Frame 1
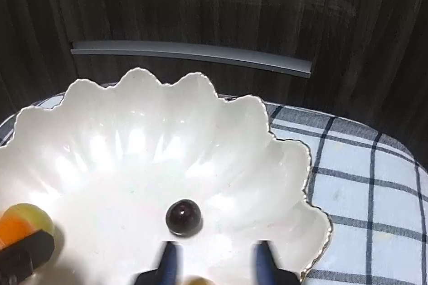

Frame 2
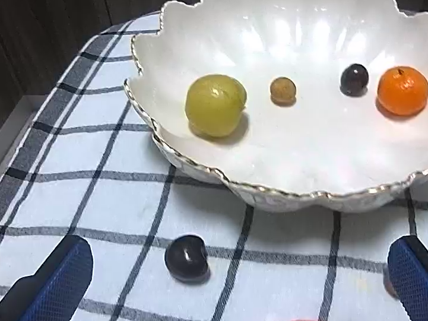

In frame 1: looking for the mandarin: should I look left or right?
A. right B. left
B

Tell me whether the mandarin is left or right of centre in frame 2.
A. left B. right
B

